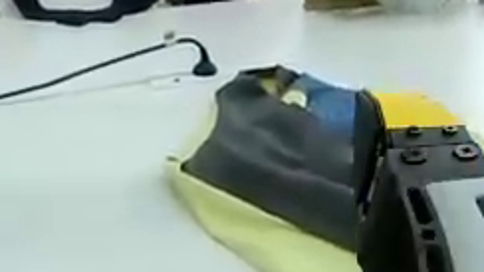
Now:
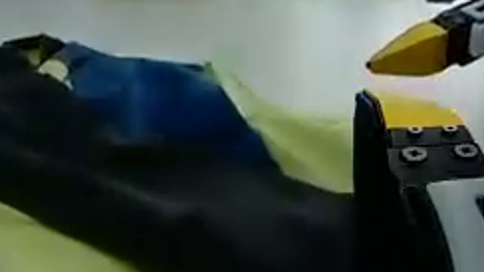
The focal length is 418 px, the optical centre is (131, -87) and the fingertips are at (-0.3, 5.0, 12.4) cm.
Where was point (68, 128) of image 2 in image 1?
[319, 150]
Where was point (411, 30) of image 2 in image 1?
out of view
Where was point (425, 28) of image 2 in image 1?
out of view
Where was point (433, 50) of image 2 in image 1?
out of view
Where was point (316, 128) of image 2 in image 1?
out of view
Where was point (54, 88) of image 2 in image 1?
[300, 115]
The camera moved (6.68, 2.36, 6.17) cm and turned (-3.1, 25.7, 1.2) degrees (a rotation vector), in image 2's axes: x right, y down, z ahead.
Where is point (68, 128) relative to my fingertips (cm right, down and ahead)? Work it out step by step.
Match in image 1: (319, 150)
Lens distortion: too large to triangulate
Depth by eye ~ 27.5 cm
Right of the camera ~ -4.6 cm
Down from the camera ~ 15.7 cm
Offset = (right, down, depth) - fingertips = (-4.6, 15.7, 27.5) - (-0.3, 5.0, 12.4) = (-4.3, 10.7, 15.1) cm
Would the fingertips close on that exact spot? no
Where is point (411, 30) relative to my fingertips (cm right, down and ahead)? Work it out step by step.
Match in image 1: out of view, so can't triangulate
Depth by eye ~ 19.0 cm
Right of the camera ~ 15.8 cm
Down from the camera ~ 6.6 cm
Offset = (right, down, depth) - fingertips = (15.8, 6.6, 19.0) - (-0.3, 5.0, 12.4) = (16.1, 1.6, 6.6) cm
Would the fingertips close on that exact spot? no
